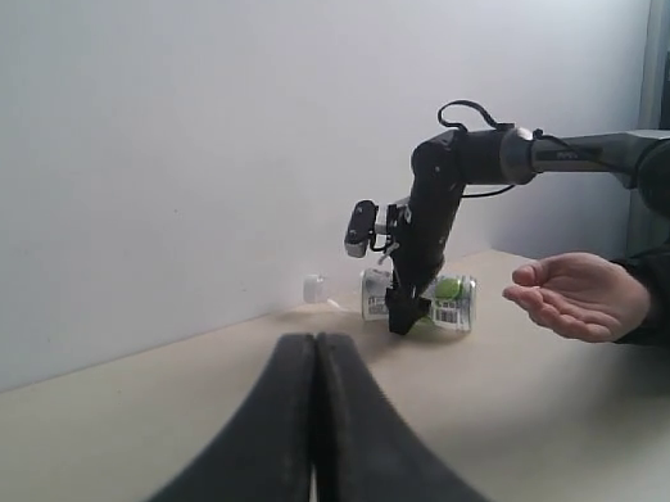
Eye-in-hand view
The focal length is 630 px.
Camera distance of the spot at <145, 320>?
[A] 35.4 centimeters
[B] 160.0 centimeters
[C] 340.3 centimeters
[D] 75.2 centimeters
D

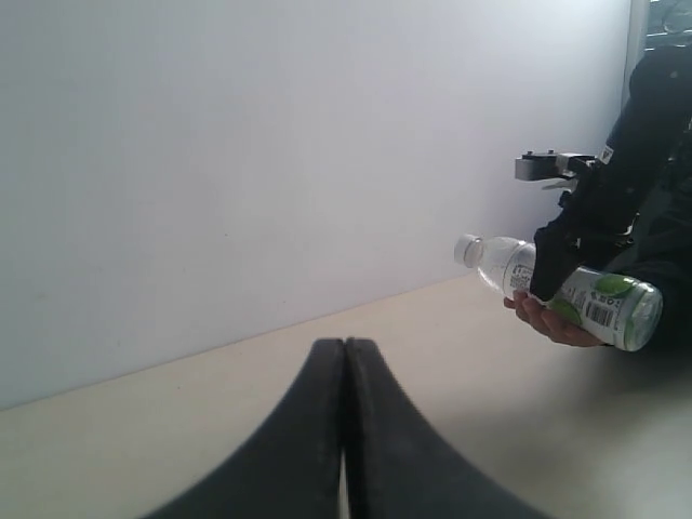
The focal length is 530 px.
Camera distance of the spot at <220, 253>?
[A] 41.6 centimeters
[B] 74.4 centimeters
B

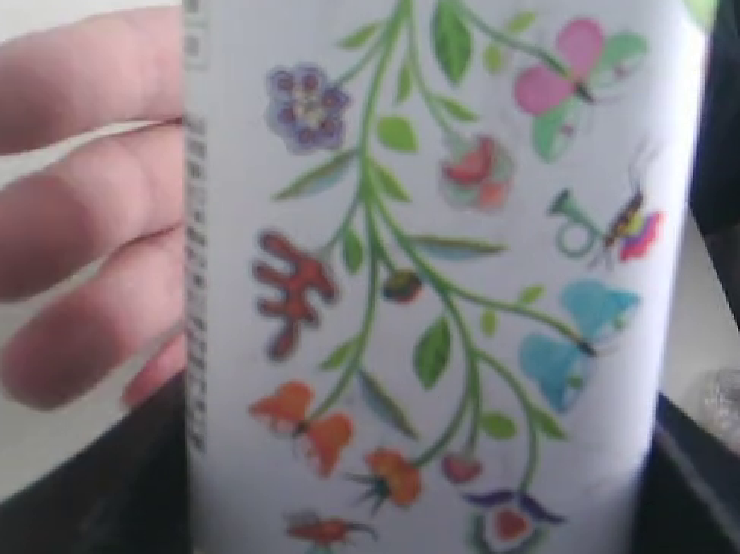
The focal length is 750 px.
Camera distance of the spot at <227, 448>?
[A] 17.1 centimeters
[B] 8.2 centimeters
B

